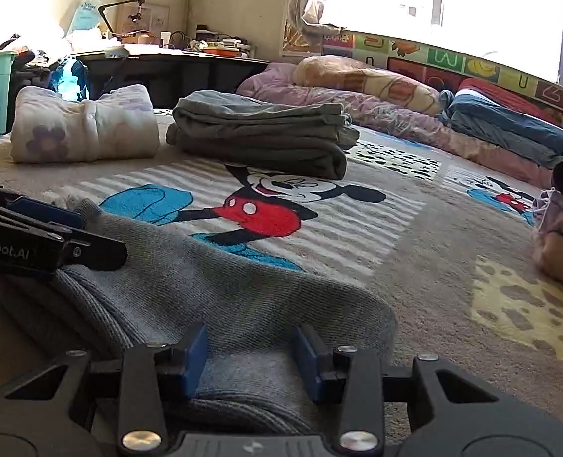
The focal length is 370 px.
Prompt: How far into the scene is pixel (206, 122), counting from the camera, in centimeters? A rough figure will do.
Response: The distance from the camera to pixel (206, 122) is 48 cm.

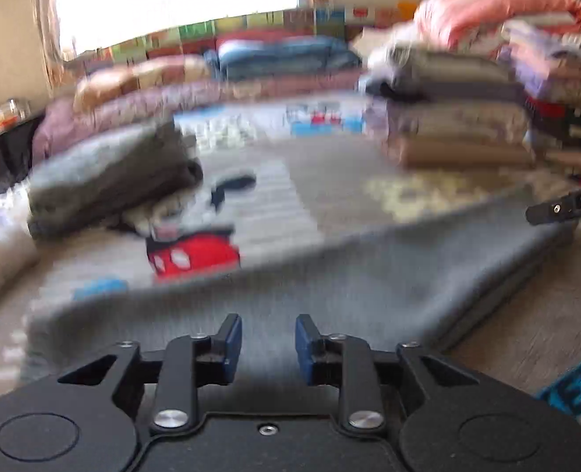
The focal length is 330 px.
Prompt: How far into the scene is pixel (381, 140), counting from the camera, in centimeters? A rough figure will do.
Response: The distance from the camera to pixel (381, 140) is 48 cm.

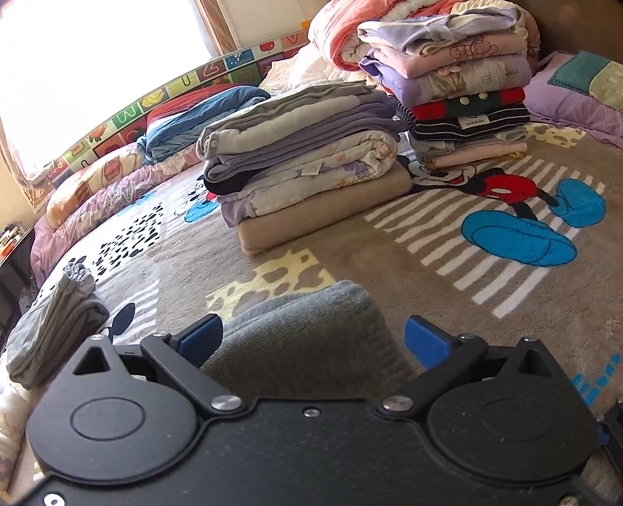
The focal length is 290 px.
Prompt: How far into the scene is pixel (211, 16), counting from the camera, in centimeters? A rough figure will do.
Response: The distance from the camera to pixel (211, 16) is 113 cm.

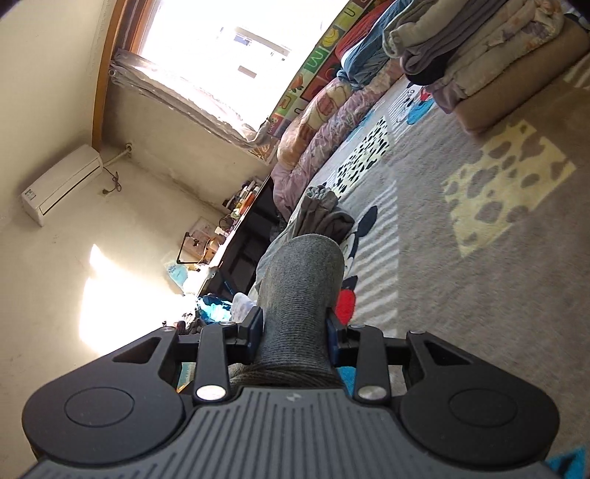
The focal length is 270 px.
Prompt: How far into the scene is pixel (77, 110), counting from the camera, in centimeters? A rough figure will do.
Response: The distance from the camera to pixel (77, 110) is 157 cm.

